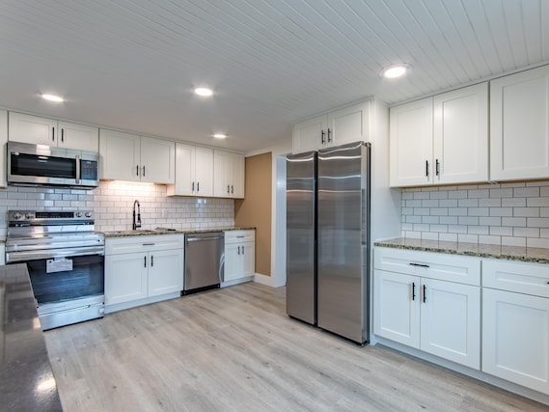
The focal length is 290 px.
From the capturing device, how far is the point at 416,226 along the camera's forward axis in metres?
2.99

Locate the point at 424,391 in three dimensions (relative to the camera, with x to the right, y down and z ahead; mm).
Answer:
(1033, 1276, 1988)

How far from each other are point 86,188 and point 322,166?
2933 mm

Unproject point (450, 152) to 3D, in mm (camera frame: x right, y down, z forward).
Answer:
(1519, -458, 2484)

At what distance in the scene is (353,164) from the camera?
2.67 m

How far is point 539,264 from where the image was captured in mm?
1838

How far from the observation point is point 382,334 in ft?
8.60

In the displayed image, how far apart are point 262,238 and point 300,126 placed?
2144 mm

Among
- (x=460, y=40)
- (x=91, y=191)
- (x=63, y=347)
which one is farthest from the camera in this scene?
(x=91, y=191)

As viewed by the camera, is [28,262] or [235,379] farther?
[28,262]

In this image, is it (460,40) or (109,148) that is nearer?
(460,40)

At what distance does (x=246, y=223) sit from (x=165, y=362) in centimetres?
295

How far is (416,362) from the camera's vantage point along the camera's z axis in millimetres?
2375

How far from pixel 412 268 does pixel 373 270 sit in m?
0.36

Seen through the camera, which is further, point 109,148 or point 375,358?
point 109,148

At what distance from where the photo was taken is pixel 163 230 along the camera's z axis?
4.19m

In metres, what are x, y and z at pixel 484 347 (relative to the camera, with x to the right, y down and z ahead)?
(1.50, 1.01, 2.05)

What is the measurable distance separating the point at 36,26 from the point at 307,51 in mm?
1615

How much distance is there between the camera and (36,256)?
301 cm

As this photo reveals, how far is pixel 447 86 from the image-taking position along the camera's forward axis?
96.8 inches

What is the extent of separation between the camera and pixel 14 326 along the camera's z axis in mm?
848

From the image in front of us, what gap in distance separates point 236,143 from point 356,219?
257cm

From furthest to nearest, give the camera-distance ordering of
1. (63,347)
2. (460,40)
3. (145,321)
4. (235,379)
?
1. (145,321)
2. (63,347)
3. (235,379)
4. (460,40)
